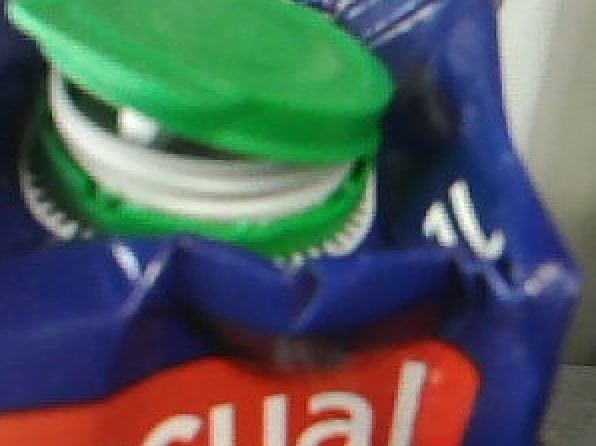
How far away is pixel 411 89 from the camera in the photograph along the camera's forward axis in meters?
0.084

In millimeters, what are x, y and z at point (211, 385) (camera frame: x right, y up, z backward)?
(-6, -11, -68)

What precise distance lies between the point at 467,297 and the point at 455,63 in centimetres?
2.0

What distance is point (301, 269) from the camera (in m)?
0.066

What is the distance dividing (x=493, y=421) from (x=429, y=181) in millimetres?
19

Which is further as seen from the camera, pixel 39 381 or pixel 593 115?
pixel 593 115

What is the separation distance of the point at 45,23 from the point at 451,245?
34mm

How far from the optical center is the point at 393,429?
0.076m

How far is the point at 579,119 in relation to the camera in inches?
20.21

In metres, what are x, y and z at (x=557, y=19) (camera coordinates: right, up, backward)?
(0.127, 0.100, -0.486)

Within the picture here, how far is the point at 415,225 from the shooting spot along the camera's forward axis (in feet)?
0.259

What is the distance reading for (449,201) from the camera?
0.076 m

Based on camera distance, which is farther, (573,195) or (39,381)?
(573,195)

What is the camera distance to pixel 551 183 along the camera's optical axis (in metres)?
0.523

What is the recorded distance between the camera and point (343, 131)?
75 millimetres

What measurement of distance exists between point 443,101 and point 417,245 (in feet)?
0.039

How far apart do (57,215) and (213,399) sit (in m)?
0.018

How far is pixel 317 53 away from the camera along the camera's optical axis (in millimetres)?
81

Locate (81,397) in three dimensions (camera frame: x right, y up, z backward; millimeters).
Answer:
(-14, -11, -62)

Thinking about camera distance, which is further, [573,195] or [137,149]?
[573,195]
